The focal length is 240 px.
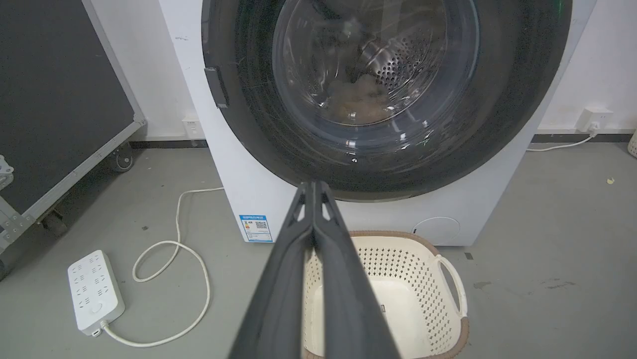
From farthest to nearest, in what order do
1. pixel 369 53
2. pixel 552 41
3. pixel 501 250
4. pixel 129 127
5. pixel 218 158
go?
pixel 129 127
pixel 501 250
pixel 218 158
pixel 369 53
pixel 552 41

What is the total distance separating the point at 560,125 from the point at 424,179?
1000 millimetres

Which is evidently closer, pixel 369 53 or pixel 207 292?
pixel 369 53

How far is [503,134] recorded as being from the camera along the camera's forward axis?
0.360 meters

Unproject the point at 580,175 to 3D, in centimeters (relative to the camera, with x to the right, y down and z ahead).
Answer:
(95.8, 0.7, 83.8)

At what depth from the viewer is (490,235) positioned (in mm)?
682

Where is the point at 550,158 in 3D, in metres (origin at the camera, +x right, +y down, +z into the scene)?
(0.926, -0.061, 0.929)

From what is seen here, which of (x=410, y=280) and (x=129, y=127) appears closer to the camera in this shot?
(x=410, y=280)

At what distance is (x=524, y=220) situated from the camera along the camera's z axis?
2.342ft

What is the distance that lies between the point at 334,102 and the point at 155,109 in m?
0.987

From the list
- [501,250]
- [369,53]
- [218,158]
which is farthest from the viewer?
[501,250]

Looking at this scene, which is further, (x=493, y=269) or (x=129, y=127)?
(x=129, y=127)

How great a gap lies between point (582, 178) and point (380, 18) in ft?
3.327

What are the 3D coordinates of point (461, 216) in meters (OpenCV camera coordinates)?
(0.333, 0.100, 0.558)

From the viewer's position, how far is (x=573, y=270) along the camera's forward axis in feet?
1.899

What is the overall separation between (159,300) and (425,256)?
2.109 ft

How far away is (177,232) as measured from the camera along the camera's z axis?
762 millimetres

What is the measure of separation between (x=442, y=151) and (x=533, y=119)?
17.2cm

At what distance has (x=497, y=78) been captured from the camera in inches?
12.80

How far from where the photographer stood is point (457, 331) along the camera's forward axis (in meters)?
0.381

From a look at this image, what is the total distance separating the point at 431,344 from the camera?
45.7 centimetres

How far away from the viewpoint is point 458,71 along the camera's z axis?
37.6 cm

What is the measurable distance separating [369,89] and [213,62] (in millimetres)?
259
